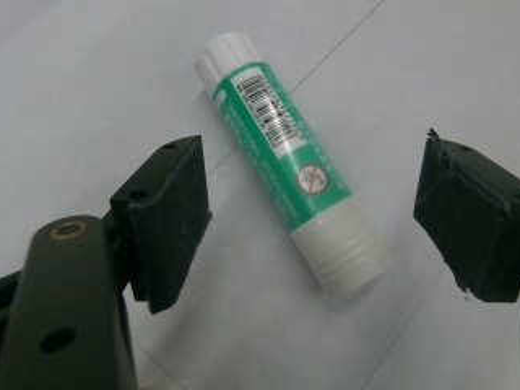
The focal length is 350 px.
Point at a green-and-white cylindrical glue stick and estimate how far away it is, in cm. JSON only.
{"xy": [338, 239], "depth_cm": 11.0}
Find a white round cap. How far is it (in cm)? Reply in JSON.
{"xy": [229, 52], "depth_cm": 12.0}
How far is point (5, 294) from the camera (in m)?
0.07
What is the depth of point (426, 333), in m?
0.13
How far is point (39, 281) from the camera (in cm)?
6.1
